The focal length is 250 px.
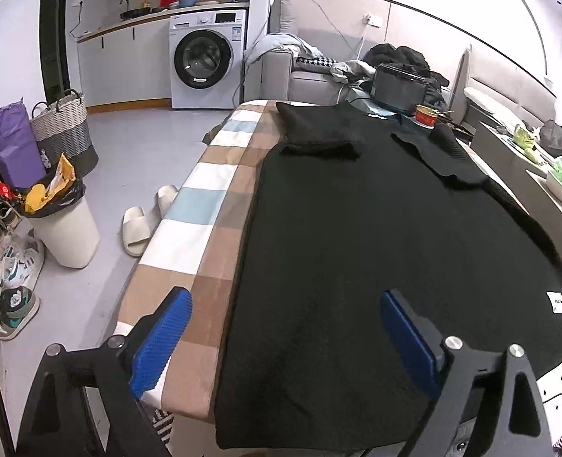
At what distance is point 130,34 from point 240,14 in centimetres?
136.7

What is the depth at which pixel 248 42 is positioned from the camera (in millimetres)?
1905

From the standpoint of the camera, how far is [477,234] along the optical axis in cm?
33.6

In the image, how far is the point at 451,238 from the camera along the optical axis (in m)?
0.323

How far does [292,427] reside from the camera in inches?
5.62

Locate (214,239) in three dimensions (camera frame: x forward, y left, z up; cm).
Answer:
(29.0, 7.9, -1.3)

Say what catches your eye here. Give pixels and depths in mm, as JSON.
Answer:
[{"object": "black garment", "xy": [373, 249], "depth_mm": 294}, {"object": "red tin", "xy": [428, 114], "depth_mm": 1105}, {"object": "checked cloth", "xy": [206, 217], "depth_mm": 318}]

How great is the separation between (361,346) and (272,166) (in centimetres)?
31.4

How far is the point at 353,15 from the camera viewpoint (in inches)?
75.16

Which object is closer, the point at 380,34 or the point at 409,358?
the point at 409,358

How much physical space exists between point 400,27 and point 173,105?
104.62 inches

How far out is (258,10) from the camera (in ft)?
5.532

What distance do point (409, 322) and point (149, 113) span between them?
2859mm

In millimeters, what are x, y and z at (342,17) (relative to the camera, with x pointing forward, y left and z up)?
(1950, -652, 2262)

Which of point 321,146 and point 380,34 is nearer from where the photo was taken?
point 321,146

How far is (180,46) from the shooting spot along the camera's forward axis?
6.060ft

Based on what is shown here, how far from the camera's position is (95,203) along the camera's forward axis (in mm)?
1159

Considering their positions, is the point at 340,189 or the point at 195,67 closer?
the point at 340,189
